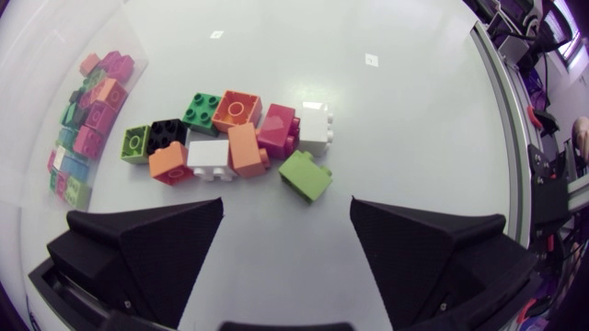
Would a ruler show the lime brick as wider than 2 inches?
No.
